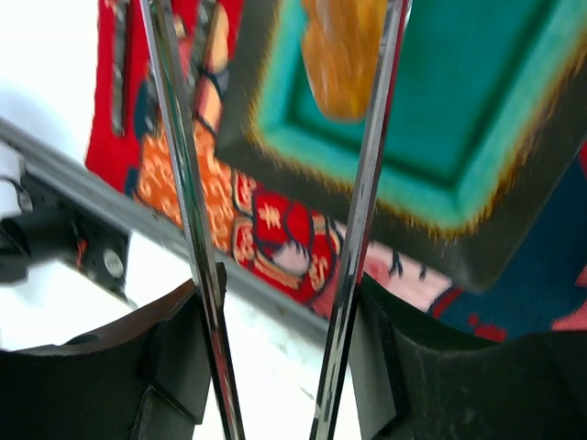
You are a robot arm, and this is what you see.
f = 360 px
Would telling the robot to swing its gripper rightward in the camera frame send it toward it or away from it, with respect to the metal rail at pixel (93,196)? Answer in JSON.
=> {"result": "away from it"}
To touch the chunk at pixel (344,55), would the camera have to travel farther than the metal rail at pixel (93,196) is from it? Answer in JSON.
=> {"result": "no"}
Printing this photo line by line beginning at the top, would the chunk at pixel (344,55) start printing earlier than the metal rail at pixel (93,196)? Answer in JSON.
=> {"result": "yes"}
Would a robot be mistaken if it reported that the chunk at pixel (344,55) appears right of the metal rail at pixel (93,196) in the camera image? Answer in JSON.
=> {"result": "no"}
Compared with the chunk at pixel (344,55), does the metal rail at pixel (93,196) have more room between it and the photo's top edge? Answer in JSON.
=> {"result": "yes"}
